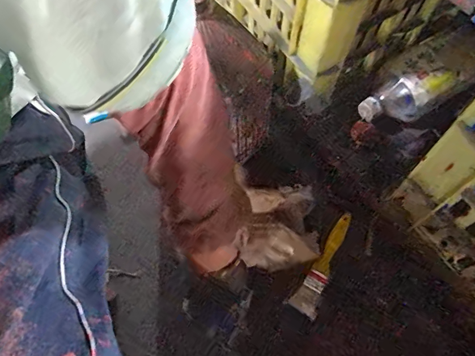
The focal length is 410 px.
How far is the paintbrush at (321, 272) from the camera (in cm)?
62.7
